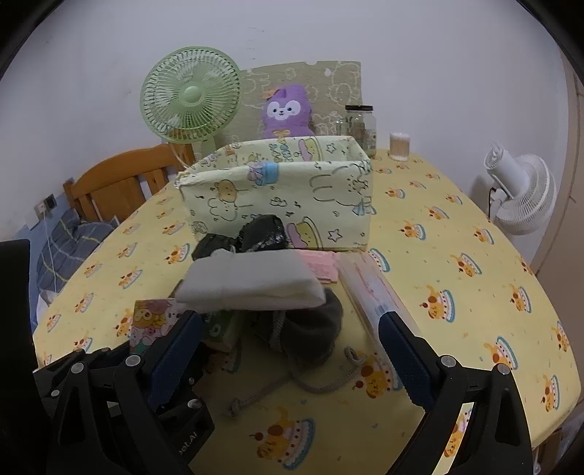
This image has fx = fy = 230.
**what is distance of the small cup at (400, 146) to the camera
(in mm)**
Approx. 483 millimetres.

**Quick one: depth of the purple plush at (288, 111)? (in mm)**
Approx. 499 millimetres.

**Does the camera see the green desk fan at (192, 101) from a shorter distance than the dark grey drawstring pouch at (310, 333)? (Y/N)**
N.

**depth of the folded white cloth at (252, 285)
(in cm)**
Approx. 12.2 centimetres.

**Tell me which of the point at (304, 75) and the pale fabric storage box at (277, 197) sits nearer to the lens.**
The pale fabric storage box at (277, 197).

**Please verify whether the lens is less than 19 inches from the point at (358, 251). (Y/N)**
Y.

